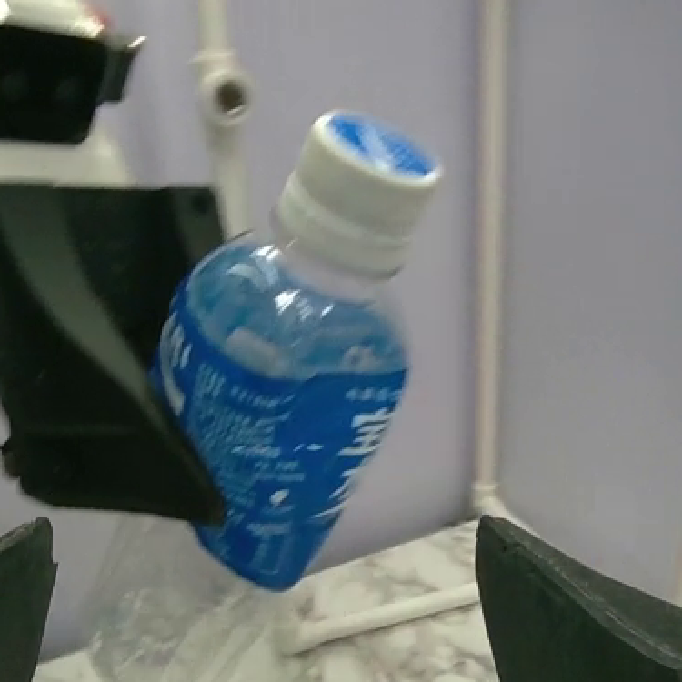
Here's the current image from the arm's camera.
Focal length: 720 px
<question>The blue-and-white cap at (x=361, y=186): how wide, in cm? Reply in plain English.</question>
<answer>The true width of the blue-and-white cap at (x=361, y=186) is 2.9 cm.</answer>
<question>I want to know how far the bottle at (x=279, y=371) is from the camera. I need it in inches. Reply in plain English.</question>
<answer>Relative to the camera, the bottle at (x=279, y=371) sits at a depth of 6.3 in.</answer>
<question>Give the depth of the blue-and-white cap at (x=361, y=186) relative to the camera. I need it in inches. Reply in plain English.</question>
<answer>The camera is separated from the blue-and-white cap at (x=361, y=186) by 5.8 in.</answer>
